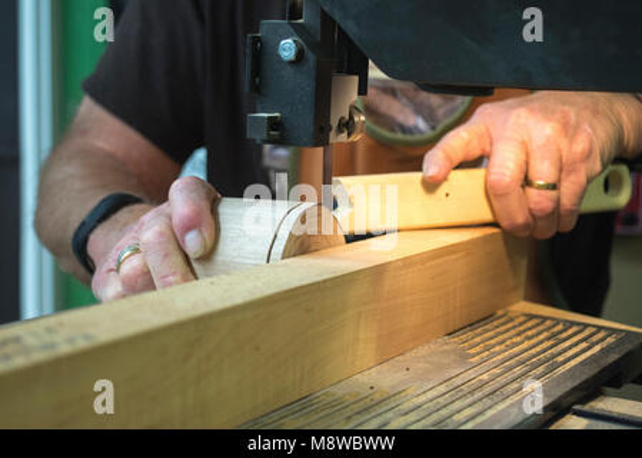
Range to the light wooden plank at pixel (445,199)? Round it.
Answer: I'd say 102 centimetres.
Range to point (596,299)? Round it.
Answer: I'd say 148 centimetres.
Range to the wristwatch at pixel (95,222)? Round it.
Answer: I'd say 111 centimetres.
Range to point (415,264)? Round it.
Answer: I'd say 89 centimetres.
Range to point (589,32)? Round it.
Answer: I'd say 72 centimetres.
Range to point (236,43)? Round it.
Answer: I'd say 136 centimetres.
